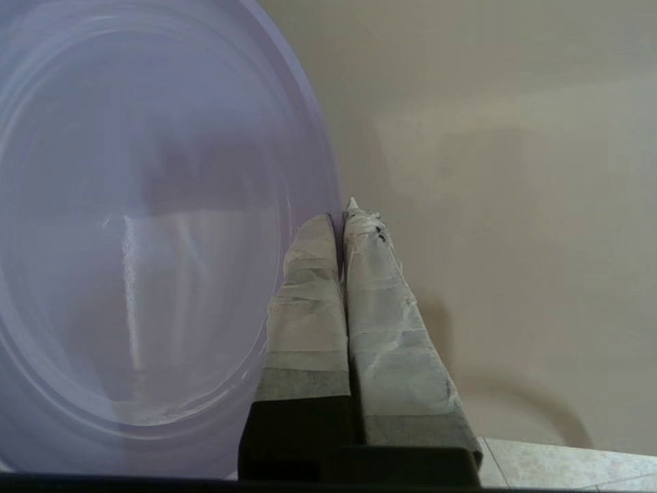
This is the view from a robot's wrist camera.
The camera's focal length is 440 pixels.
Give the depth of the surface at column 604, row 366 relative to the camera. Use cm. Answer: 13.4
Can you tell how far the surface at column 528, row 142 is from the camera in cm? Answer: 12.8
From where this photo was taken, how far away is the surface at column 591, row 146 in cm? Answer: 12.4
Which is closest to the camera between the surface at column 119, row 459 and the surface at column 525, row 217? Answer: surface at column 525, row 217
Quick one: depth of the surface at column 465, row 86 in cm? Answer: 13.1
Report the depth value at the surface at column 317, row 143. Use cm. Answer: 14.2
